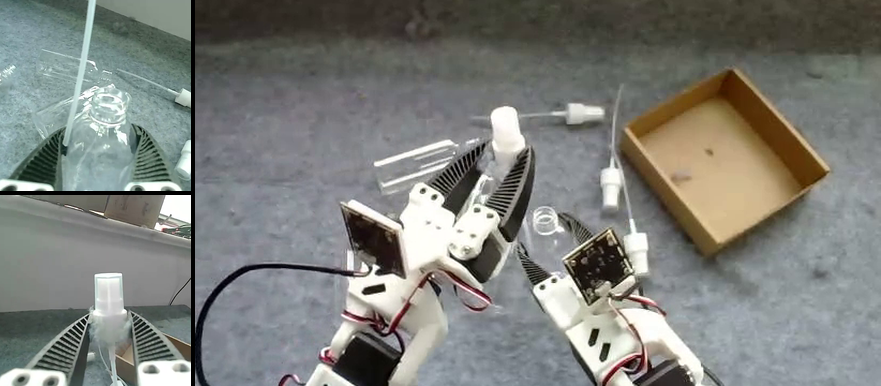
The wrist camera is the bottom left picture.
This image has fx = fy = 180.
Report the depth value at the pale wall @ column 38, row 267.

Estimated at 0.458 meters.

Distance of point column 0, row 233 from camera < 0.7 meters?

Yes.

From where the camera stands, is point column 109, row 313 or point column 127, row 276 closer?

Point column 109, row 313, it seems.

Distance of point column 35, row 221 from the lens?

The depth is 0.413 meters.

Who is nearer to the camera, point column 69, row 220 or point column 81, row 292?

Point column 69, row 220 sits closer.

how far away is point column 35, row 221 from the pale wall @ column 38, row 267

Just about 0.107 meters.

Could you estimate how far point column 165, row 233 is from the camera?

That's 0.542 meters.

Could you tell me how far apart point column 69, row 220 and point column 81, row 292 really are?

approx 0.202 meters

